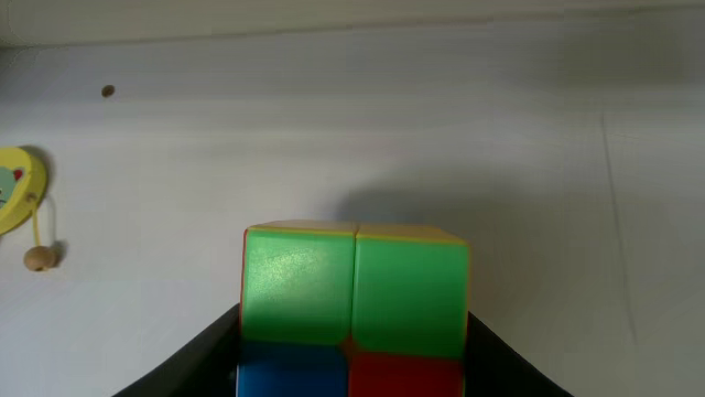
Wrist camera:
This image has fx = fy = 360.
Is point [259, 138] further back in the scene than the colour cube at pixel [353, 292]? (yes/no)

Yes.

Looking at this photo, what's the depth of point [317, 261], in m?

Around 0.080 meters.

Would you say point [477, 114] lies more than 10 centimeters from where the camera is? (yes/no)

Yes.

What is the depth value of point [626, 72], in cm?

Around 16.7 centimeters.

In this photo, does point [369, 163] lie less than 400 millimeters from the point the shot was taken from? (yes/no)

Yes.

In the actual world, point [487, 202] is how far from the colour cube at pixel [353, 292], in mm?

Around 99 millimeters.

